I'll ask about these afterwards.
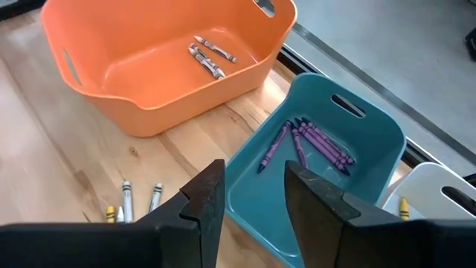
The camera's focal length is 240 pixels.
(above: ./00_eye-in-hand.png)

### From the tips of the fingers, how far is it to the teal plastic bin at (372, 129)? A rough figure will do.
24 cm.

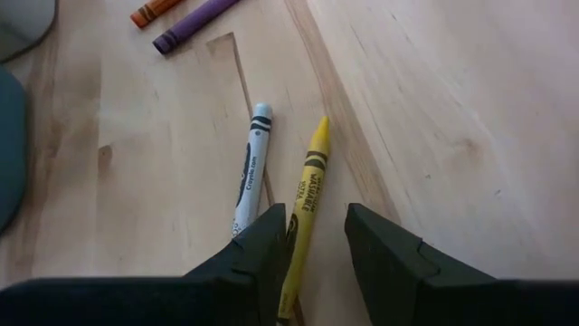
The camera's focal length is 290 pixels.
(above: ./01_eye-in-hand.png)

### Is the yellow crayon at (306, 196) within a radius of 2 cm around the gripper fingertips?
Yep.

